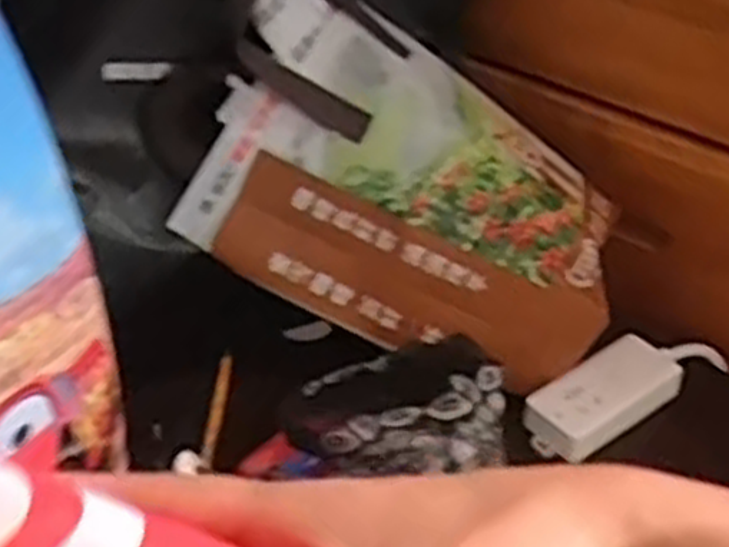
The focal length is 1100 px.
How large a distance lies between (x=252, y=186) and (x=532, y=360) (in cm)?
24.7

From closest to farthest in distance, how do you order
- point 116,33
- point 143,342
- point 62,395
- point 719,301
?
point 62,395
point 116,33
point 143,342
point 719,301

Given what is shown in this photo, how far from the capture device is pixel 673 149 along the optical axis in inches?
36.79

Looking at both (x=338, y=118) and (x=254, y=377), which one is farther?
(x=254, y=377)

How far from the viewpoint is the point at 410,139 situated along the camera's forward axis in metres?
0.82

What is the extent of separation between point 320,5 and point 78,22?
0.581 ft

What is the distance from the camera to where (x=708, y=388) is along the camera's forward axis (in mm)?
869

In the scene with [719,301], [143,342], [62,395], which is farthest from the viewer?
[719,301]

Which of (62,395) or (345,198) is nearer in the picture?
(62,395)

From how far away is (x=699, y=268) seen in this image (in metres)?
0.98

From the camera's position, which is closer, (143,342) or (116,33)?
(116,33)

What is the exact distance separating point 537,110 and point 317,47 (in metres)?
0.27

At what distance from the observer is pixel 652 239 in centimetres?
99.6

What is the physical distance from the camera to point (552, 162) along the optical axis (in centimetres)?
87.5

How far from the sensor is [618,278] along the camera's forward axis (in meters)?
1.04

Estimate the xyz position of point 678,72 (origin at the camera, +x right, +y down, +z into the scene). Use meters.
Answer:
(0.258, -0.165, 0.911)

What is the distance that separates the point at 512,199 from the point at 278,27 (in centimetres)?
21.1

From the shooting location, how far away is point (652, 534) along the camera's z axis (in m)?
0.28

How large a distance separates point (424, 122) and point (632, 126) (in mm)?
227

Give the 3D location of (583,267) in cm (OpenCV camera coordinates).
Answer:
(16.1, -0.5, 81.0)

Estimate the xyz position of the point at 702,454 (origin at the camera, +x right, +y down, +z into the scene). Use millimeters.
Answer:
(270, 145, 871)

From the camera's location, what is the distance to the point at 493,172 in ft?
2.67

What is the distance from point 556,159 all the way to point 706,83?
14.0cm
